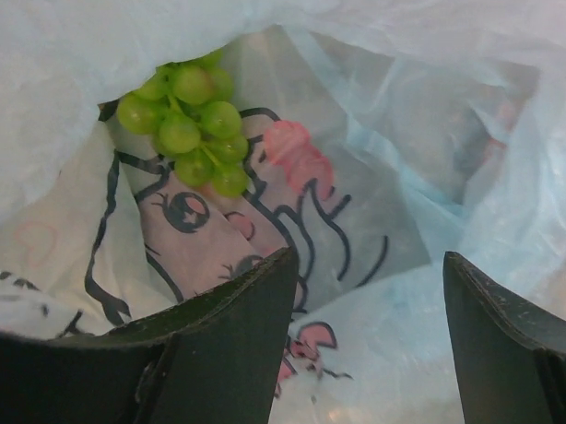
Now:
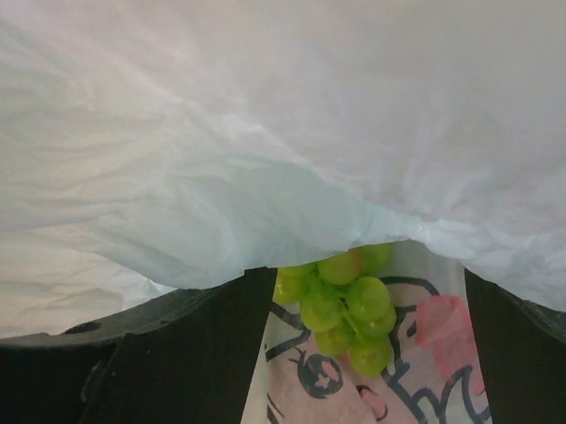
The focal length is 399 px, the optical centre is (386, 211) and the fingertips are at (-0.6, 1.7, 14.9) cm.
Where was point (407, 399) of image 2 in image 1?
[269, 215]
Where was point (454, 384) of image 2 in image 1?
[305, 195]
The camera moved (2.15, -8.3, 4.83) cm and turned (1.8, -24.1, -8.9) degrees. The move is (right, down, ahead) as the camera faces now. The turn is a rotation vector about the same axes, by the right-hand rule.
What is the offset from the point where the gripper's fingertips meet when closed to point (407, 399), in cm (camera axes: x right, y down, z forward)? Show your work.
In image 1: (269, 215)
Lens distortion: small
With the camera's turn undone = (269, 215) rotated by (-1.8, 24.1, 8.9) degrees = (439, 223)
Shift in y = 223 - 399 = -176 px
Pixels from centre = 223 - 211 = 12 px
Depth = (focal length * move down - pixels from centre * move ahead) / shift = (399 * (-8.3) - 12 * 4.83) / (-176) = (-3311.7 - 57.96) / (-176) = -3369.66 / (-176) = 19.1 cm
Right of the camera = (x - centre x) * depth / focal length = (407 - 386) * 19.1 / 399 = 1.0 cm
Down from the camera = (y - centre y) * depth / focal length = (399 - 211) * 19.1 / 399 = 9.0 cm
From the fingertips = (right, down, depth) - fingertips = (1.0, 9.0, 19.1) - (-0.6, 1.7, 14.9) = (1.6, 7.3, 4.2) cm
Between the fingers? no
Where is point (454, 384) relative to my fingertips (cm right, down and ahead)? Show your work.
In image 1: (305, 195)
Lens distortion: small
With the camera's turn undone = (305, 195) rotated by (-1.8, 24.1, 8.9) degrees = (477, 208)
Shift in y = 208 - 384 = -176 px
Pixels from centre = 208 - 211 = -3 px
Depth = (focal length * move down - pixels from centre * move ahead) / shift = (399 * (-8.3) - (-3) * 4.83) / (-176) = (-3311.7 - (-14.49)) / (-176) = -3297.21 / (-176) = 18.7 cm
Right of the camera = (x - centre x) * depth / focal length = (454 - 386) * 18.7 / 399 = 3.2 cm
Down from the camera = (y - centre y) * depth / focal length = (384 - 211) * 18.7 / 399 = 8.1 cm
From the fingertips = (right, down, depth) - fingertips = (3.2, 8.1, 18.7) - (-0.6, 1.7, 14.9) = (3.8, 6.4, 3.8) cm
Between the fingers? no
